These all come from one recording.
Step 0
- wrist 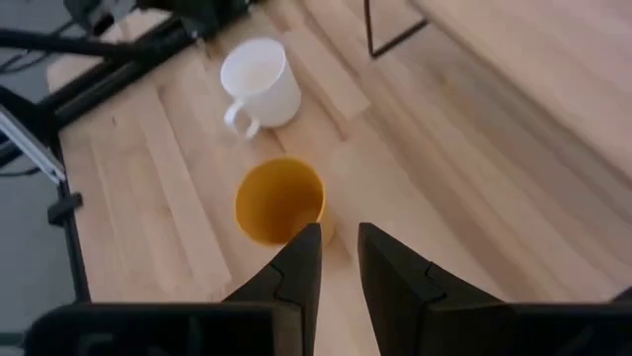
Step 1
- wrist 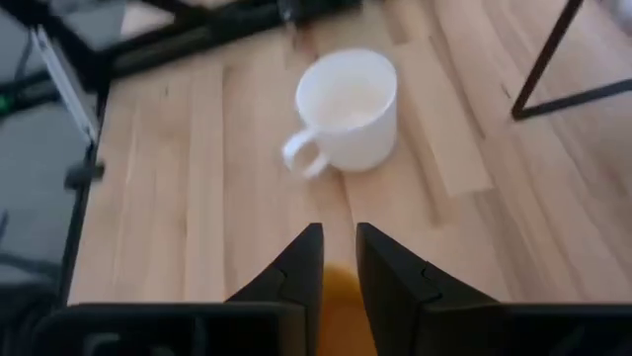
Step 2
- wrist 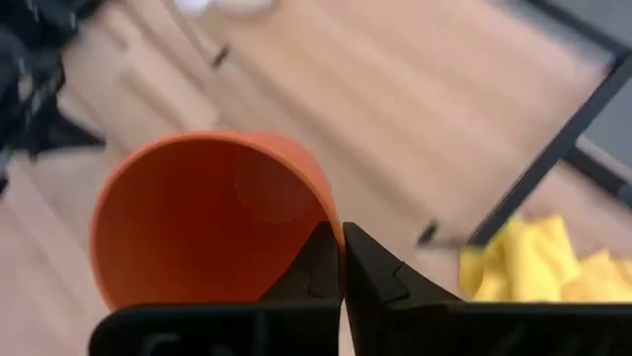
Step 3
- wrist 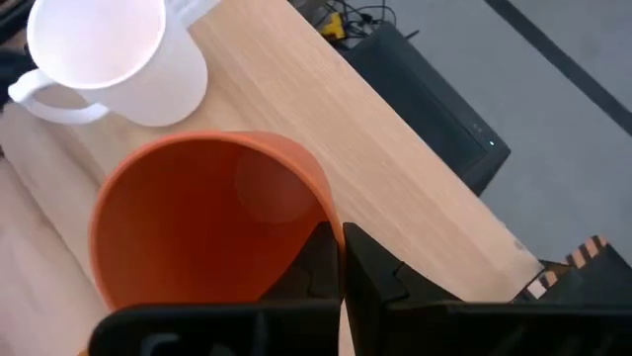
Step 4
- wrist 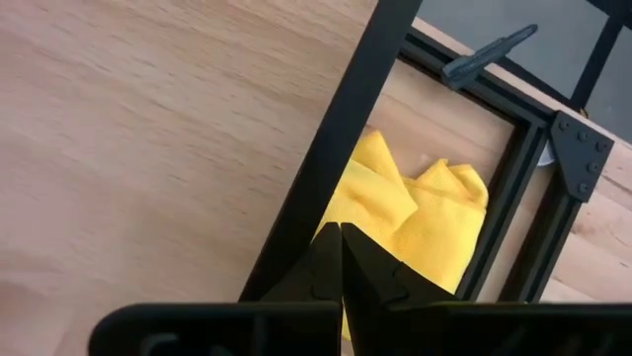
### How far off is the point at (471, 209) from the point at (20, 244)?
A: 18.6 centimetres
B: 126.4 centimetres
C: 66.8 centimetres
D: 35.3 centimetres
D

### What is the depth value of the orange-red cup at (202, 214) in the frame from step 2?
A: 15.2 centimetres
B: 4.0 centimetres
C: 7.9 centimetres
A

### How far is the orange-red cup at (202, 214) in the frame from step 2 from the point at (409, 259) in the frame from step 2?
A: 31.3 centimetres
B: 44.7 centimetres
A

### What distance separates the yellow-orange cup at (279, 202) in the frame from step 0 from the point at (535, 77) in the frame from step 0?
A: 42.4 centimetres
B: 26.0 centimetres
B

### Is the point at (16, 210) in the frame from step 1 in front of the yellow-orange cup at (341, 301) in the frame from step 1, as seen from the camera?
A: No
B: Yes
A

